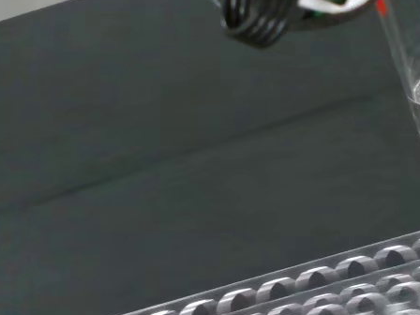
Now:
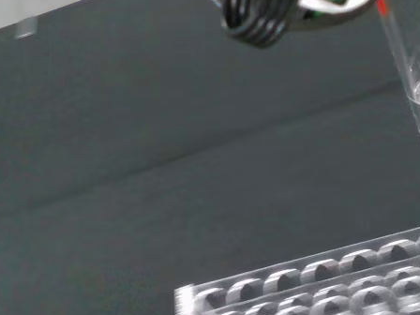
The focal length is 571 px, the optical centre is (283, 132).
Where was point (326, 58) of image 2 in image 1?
[228, 88]
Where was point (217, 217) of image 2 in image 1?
[103, 253]
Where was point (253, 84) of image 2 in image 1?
[153, 114]
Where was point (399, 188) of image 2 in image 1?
[289, 222]
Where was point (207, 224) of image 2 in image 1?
[92, 261]
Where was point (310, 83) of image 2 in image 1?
[211, 114]
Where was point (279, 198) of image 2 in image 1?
[169, 233]
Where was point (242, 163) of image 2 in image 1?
[134, 196]
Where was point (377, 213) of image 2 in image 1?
[265, 248]
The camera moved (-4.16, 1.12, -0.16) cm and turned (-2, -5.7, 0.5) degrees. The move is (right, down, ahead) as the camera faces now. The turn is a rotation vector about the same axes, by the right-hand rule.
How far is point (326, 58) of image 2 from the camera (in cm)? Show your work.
In image 1: (228, 88)
Lens distortion: small
Without the rotation = (228, 88) rotated by (2, 5.7, -0.5) degrees = (284, 68)
Disparity in x = 284 - 326 = -42 px
Pixels from centre = 284 - 283 = 1 px
Depth = (focal length × move right - pixels from centre × move ahead) / disparity = (571 × (-4.16) - 1 × (-0.16)) / (-42) = (-2375.36 - (-0.16)) / (-42) = -2375.2 / (-42) = 56.6 cm
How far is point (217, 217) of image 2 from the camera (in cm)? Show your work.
In image 1: (103, 253)
Lens distortion: small
Without the rotation = (103, 253) rotated by (2, 5.7, -0.5) degrees = (166, 231)
Disparity in x = 166 - 217 = -51 px
Pixels from centre = 166 - 283 = -117 px
Depth = (focal length × move right - pixels from centre × move ahead) / disparity = (571 × (-4.16) - (-117) × (-0.16)) / (-51) = (-2375.36 - 18.72) / (-51) = -2394.08 / (-51) = 46.9 cm
